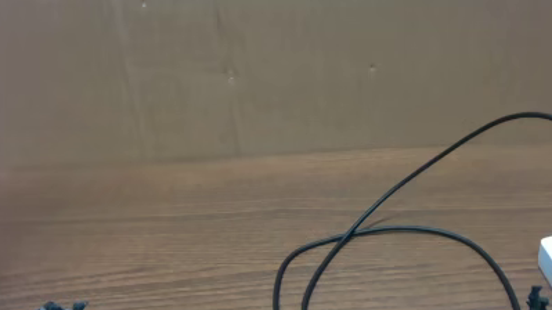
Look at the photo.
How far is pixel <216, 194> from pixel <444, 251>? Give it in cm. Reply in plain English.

Around 29 cm.

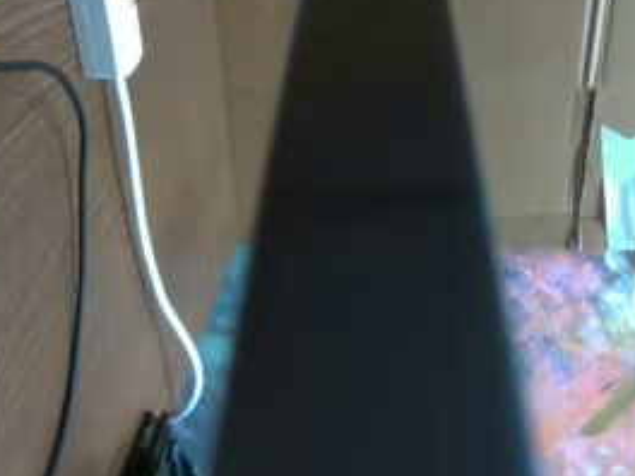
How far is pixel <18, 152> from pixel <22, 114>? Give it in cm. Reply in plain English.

Around 2 cm.

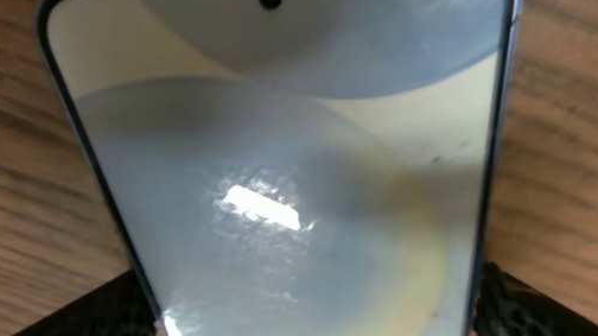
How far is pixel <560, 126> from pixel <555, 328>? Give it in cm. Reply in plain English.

Around 4 cm.

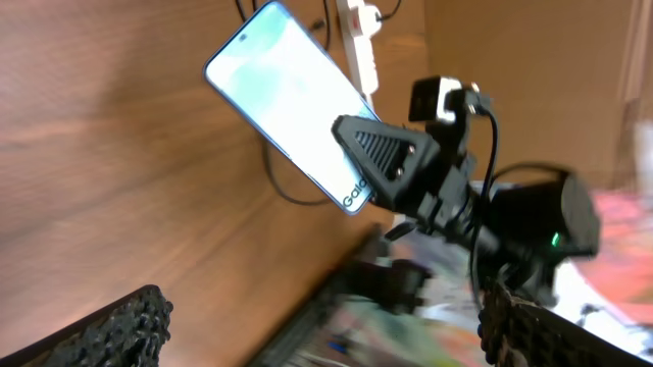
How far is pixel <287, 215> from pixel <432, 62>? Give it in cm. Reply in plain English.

Around 65 cm.

